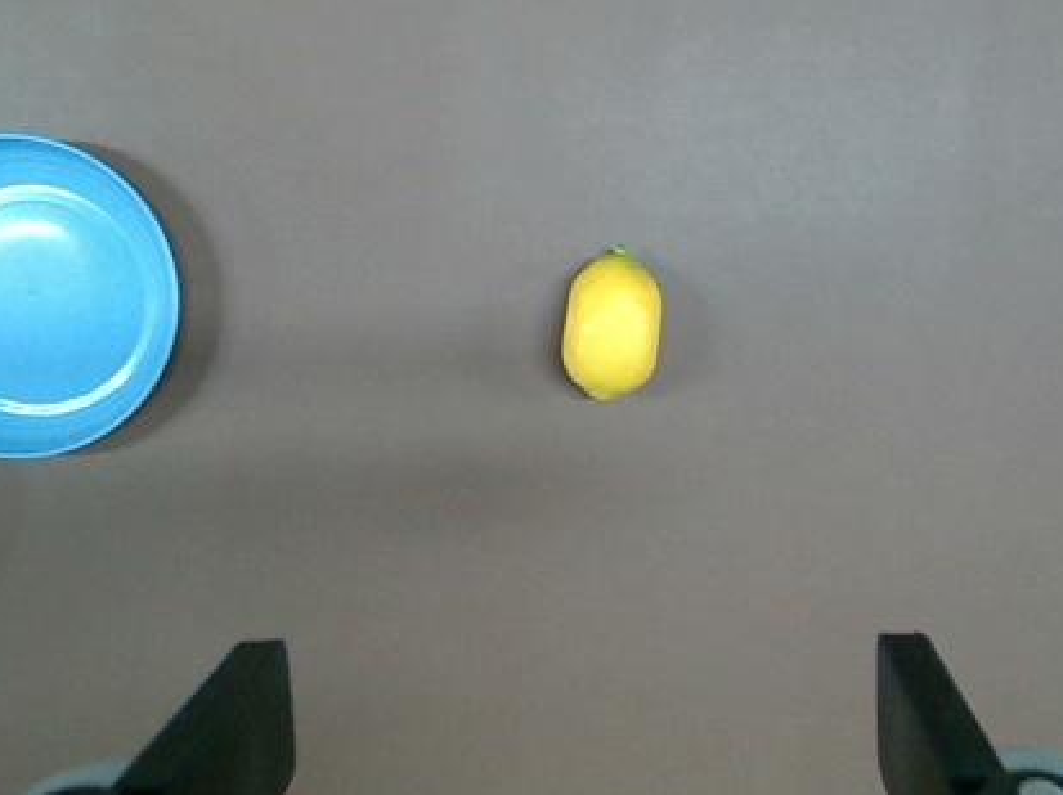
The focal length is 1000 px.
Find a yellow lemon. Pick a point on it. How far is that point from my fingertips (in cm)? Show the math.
Where the fingertips would meet: pixel (586, 649), depth ≈ 16.4 cm
Yellow lemon: pixel (613, 307), depth ≈ 58.2 cm
Ahead = object depth - fingertip depth = 58.2 - 16.4 = 41.8 cm
Right of the fingertips ≈ -1.2 cm
Down from the fingertips ≈ -4.8 cm
Straight-line distance = sqrt(ahead^2 + right^2 + down^2) = sqrt(41.8^2 + (-1.2)^2 + (-4.8)^2) = 42.1 cm
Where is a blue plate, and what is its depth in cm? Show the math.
Location: (14, 302)
Edge pixels: (11, 137), (11, 456)
Apparent size = 456 - 137 = 319 px
Physical size ≈ 19.7 cm
Depth = focal length * physical size / apparent size = 1000 * 19.7 / 319 = 61.8 cm
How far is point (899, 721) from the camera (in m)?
0.13
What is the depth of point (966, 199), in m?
0.64
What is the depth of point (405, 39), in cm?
62.2
